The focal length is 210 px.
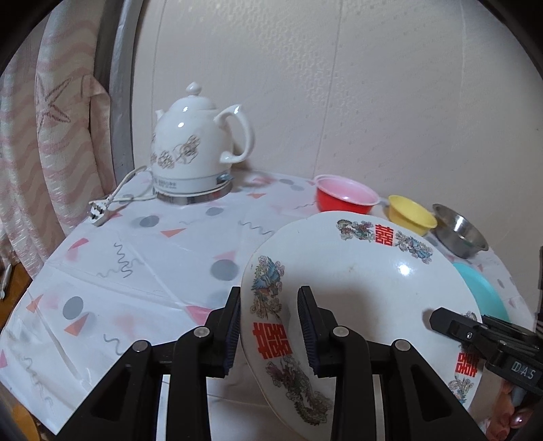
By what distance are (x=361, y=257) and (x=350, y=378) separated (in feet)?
0.409

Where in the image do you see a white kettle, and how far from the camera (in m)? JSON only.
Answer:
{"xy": [199, 153], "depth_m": 0.269}

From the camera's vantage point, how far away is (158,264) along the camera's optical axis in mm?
204

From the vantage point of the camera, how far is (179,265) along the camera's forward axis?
20.8 cm

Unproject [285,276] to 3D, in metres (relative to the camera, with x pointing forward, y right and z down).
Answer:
(0.129, 0.010, 0.026)

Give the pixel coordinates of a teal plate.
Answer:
[482, 293]

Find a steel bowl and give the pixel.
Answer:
(460, 231)

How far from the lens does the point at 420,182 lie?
1.434ft

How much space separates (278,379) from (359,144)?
1.524 ft

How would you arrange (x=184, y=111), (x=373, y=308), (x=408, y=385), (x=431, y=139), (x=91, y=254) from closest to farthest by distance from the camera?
(x=408, y=385), (x=373, y=308), (x=91, y=254), (x=184, y=111), (x=431, y=139)

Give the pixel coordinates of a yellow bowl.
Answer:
[411,214]

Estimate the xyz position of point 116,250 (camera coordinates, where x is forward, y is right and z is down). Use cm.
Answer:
(20.6, -19.1, 2.0)

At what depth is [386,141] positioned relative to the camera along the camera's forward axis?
0.389m

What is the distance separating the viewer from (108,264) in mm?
188

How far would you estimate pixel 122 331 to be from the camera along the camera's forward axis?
13.5cm

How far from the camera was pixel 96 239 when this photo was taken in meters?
0.213

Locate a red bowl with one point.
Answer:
(344, 197)

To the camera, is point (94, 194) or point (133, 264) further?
point (94, 194)

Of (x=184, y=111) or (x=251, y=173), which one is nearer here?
(x=184, y=111)

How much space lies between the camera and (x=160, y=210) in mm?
284

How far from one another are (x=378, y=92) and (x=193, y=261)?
0.475 metres

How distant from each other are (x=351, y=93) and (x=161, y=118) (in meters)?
0.364
